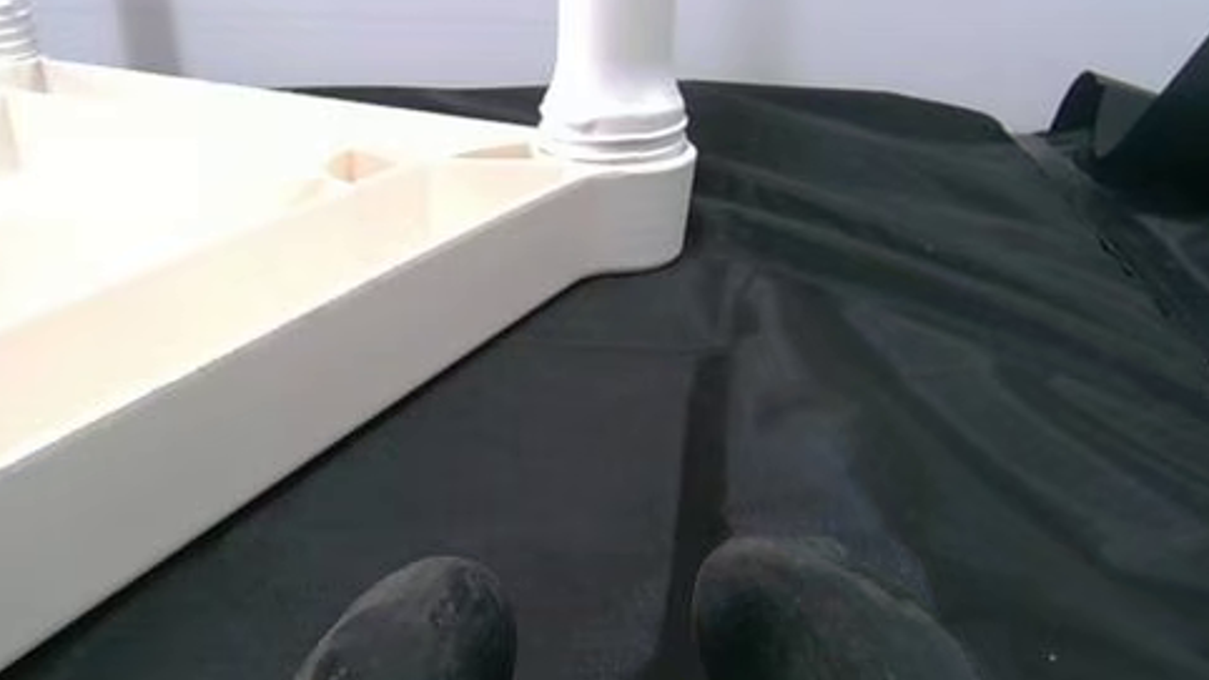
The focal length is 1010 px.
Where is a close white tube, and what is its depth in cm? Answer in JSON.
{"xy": [610, 111], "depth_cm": 29.1}
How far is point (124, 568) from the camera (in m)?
0.185
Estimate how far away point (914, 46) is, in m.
0.488
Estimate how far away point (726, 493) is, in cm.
21.7
